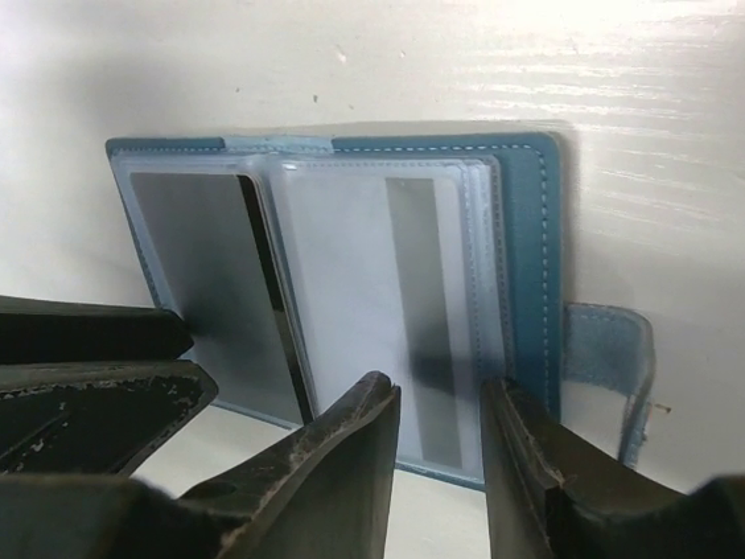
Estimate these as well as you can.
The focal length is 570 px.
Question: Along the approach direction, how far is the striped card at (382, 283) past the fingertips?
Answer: 2.6cm.

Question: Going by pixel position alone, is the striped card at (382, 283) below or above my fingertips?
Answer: Above.

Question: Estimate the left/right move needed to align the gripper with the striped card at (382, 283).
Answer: Left 1.5cm.

